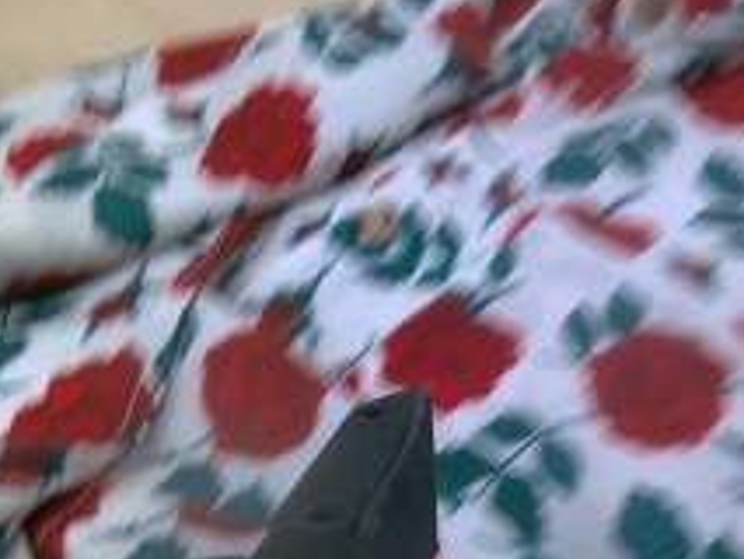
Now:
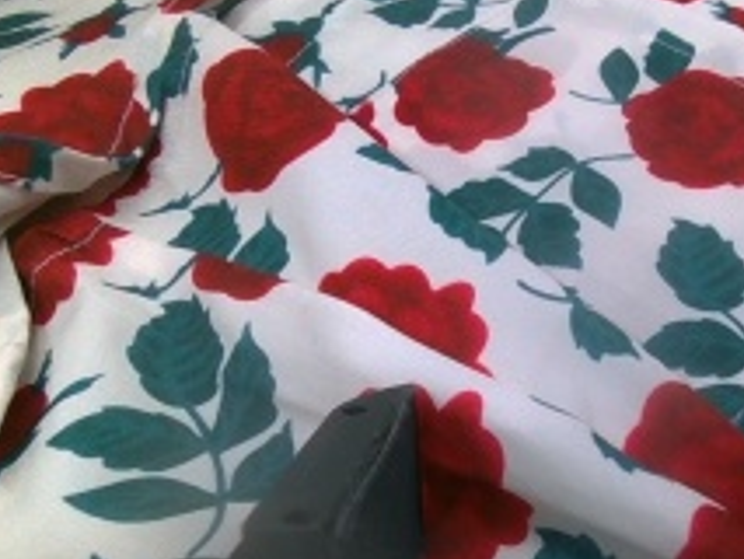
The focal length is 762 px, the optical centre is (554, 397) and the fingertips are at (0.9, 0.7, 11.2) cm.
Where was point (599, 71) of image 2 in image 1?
[565, 327]
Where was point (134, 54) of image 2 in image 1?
[144, 336]
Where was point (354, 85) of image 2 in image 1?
[343, 350]
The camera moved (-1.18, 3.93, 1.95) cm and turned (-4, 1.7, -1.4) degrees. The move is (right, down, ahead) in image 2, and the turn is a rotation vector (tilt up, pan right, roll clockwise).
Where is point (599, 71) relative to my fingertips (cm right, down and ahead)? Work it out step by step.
Match in image 1: (565, 327)
Lens distortion: small
Without the rotation = (565, 327) rotated by (4, -1.7, 1.4) degrees = (545, 273)
Shift in y = 273 - 71 = 202 px
Pixels from centre = 273 - 397 = -124 px
Depth = (focal length * move down - pixels from centre * move ahead) / shift = (762 * 3.93 - (-124) * 1.95) / 202 = (2994.66 - (-241.8)) / 202 = 3236.46 / 202 = 16.0 cm
Right of the camera = (x - centre x) * depth / focal length = (599 - 554) * 16.0 / 762 = 0.9 cm
Down from the camera = (y - centre y) * depth / focal length = (71 - 397) * 16.0 / 762 = -6.8 cm
From the fingertips = (right, down, depth) - fingertips = (0.9, -6.8, 16.0) - (0.9, 0.7, 11.2) = (0.0, -7.5, 4.8) cm
Between the fingers? no
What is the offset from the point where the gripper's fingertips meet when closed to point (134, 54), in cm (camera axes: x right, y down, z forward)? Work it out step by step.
Match in image 1: (144, 336)
Lens distortion: small
Without the rotation = (144, 336) rotated by (4, -1.7, 1.4) degrees = (113, 270)
Shift in y = 270 - 54 = 216 px
Pixels from centre = 270 - 397 = -127 px
Depth = (focal length * move down - pixels from centre * move ahead) / shift = (762 * 3.93 - (-127) * 1.95) / 216 = (2994.66 - (-247.65)) / 216 = 3242.31 / 216 = 15.0 cm
Right of the camera = (x - centre x) * depth / focal length = (134 - 554) * 15.0 / 762 = -8.3 cm
Down from the camera = (y - centre y) * depth / focal length = (54 - 397) * 15.0 / 762 = -6.8 cm
From the fingertips = (right, down, depth) - fingertips = (-8.3, -6.8, 15.0) - (0.9, 0.7, 11.2) = (-9.2, -7.5, 3.8) cm
Between the fingers? no
